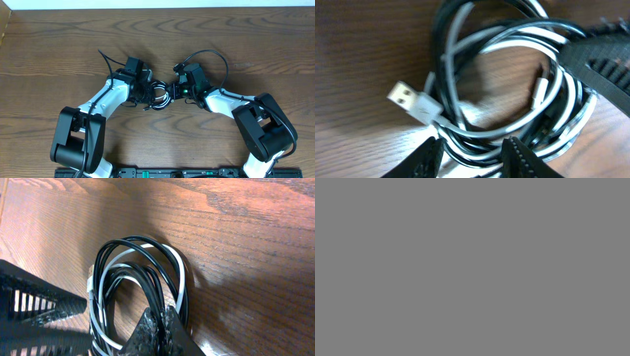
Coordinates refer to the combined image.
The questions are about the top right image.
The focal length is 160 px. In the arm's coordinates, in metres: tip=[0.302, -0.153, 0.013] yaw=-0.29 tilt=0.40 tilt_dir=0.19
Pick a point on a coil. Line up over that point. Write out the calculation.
Coil: pixel (512, 84)
Where the gripper would land: (466, 136)
Gap right in the picture ~ 0.040 m
Gap up in the picture ~ 0.030 m
Picture right, in the arm's axes = (cos(yaw), sin(yaw)) = (cos(-0.29), sin(-0.29)) = (0.958, -0.286)
Picture up, in the arm's axes = (-sin(yaw), cos(yaw)) = (0.286, 0.958)
Move = gap right * picture right + gap up * picture up = 0.040 * (0.958, -0.286) + 0.030 * (0.286, 0.958) = (0.047, 0.017) m
Goal = tip + move = (0.302, -0.153) + (0.047, 0.017) = (0.349, -0.136) m
Length of the move = sqrt(0.047**2 + 0.017**2) = 0.050 m
Already lined up (within 0.02 m)? 0.050 >= 0.02, so no
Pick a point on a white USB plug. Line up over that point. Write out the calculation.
White USB plug: pixel (413, 104)
Where the gripper would land: (466, 136)
Gap right in the picture ~ -0.031 m
Gap up in the picture ~ 0.027 m
Picture right, in the arm's axes = (cos(yaw), sin(yaw)) = (cos(-0.29), sin(-0.29)) = (0.958, -0.286)
Picture up, in the arm's axes = (-sin(yaw), cos(yaw)) = (0.286, 0.958)
Move = gap right * picture right + gap up * picture up = -0.031 * (0.958, -0.286) + 0.027 * (0.286, 0.958) = (-0.022, 0.035) m
Goal = tip + move = (0.302, -0.153) + (-0.022, 0.035) = (0.280, -0.118) m
Length of the move = sqrt((-0.022)**2 + 0.035**2) = 0.041 m
Already lined up (within 0.02 m)? 0.041 >= 0.02, so no
